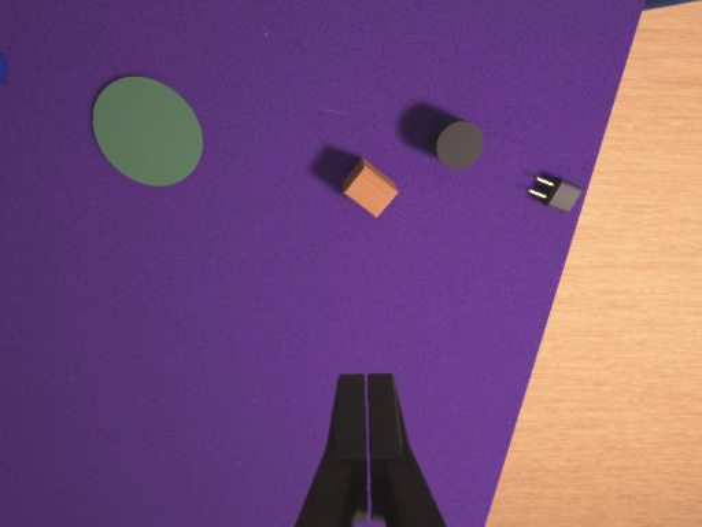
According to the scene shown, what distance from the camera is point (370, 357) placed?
0.485 m

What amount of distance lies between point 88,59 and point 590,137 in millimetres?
451

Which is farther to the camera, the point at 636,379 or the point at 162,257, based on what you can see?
the point at 636,379

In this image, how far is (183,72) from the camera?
0.341 m

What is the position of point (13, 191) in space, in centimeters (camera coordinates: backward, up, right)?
(-38.5, 7.0, -32.8)

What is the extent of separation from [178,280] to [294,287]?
0.125 metres

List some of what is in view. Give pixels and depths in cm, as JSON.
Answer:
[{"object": "plug", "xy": [560, 194], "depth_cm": 37.8}, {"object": "block", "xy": [369, 187], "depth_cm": 35.3}, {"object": "coaster", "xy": [147, 131], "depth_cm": 35.8}, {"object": "cylinder", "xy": [455, 142], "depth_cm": 34.0}]

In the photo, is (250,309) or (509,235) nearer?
(509,235)

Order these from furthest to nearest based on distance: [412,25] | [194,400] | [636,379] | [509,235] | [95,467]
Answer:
1. [636,379]
2. [95,467]
3. [194,400]
4. [509,235]
5. [412,25]

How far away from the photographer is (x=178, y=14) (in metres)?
0.323

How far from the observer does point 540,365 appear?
1351mm

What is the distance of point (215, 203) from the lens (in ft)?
1.293

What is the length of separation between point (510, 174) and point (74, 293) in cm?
47.7

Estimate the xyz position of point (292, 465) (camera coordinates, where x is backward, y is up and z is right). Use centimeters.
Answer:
(-57.0, -29.1, -8.4)

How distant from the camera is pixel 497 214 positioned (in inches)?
15.94

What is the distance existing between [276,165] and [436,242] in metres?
0.181

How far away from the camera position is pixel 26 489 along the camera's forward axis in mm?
582

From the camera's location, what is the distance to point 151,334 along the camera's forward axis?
463 mm
